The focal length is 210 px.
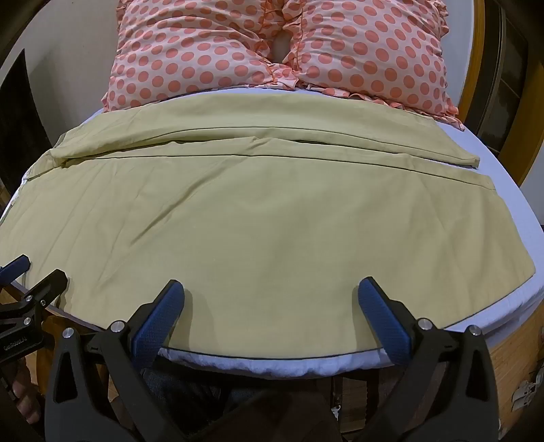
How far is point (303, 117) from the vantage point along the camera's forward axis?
0.25 m

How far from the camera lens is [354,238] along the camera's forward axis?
0.444 feet

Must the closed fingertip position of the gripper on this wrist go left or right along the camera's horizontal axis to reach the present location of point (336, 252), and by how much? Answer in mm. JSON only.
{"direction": "right", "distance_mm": 40}

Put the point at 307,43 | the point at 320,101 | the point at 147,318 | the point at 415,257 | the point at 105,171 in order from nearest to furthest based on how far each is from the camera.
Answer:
the point at 147,318
the point at 415,257
the point at 105,171
the point at 320,101
the point at 307,43

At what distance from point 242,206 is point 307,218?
0.05 meters

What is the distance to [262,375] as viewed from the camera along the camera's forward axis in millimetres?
89

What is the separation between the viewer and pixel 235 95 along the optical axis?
0.895 ft

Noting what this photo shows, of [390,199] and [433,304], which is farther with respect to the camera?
[390,199]

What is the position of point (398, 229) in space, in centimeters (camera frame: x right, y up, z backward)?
(9.6, -0.6, -13.9)

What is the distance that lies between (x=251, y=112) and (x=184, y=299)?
24.4cm

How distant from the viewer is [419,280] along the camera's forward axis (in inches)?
4.40

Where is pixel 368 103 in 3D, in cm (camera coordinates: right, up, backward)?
(16.1, 19.8, -28.3)

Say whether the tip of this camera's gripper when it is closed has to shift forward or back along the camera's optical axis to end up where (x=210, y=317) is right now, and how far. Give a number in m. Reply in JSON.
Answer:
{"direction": "back", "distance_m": 0.026}

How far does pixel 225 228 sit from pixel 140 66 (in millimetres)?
475

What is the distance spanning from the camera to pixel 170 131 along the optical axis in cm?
21.8

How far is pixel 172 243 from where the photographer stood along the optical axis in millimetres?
134

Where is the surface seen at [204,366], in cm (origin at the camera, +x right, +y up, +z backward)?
(-3.7, -7.9, -9.0)

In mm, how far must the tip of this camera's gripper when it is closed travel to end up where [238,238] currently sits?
35

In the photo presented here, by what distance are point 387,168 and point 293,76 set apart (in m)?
0.31

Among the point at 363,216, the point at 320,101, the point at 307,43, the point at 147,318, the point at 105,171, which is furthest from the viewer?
the point at 307,43

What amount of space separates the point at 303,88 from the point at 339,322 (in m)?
0.42

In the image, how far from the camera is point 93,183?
182mm

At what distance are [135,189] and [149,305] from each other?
136 mm

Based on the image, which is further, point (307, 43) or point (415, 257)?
point (307, 43)

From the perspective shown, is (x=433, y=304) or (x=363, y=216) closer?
(x=433, y=304)

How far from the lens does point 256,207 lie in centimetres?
15.4

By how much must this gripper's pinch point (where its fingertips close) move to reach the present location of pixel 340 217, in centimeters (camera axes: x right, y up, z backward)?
(4.9, 3.9, -1.8)
